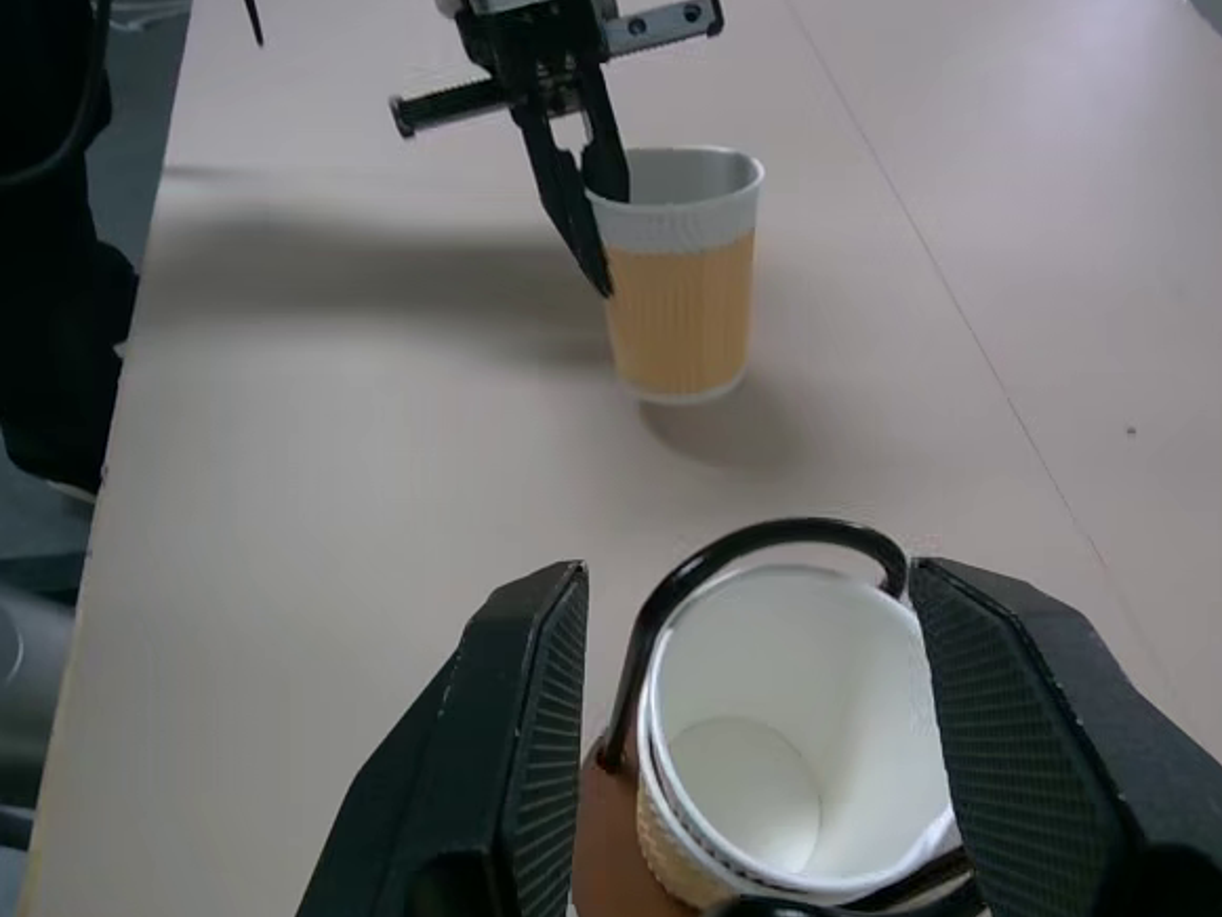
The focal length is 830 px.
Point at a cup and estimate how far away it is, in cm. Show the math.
Position in the image: (680, 242)
Opposite edges: (676, 148), (676, 402)
Size in pixels = 402 - 148 = 254 px
True size ≈ 9.7 cm
Depth = focal length * true size / size in pixels = 830 * 9.7 / 254 = 31.7 cm
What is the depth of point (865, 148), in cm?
49.8
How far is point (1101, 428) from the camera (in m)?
0.397
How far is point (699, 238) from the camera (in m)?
0.290
